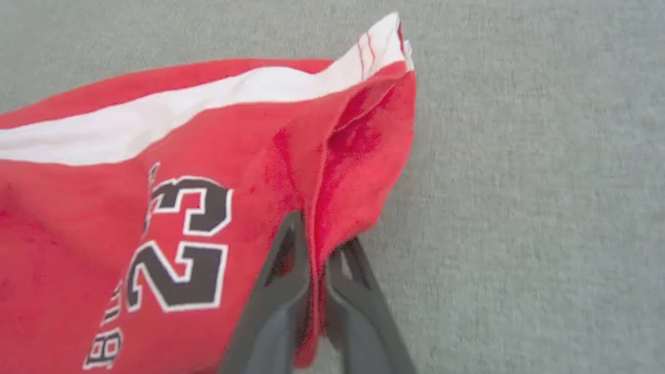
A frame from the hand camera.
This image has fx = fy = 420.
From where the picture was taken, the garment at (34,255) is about 6.9 in away.
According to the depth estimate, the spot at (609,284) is 6.1 in from the camera.
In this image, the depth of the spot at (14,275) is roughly 6.8 in.
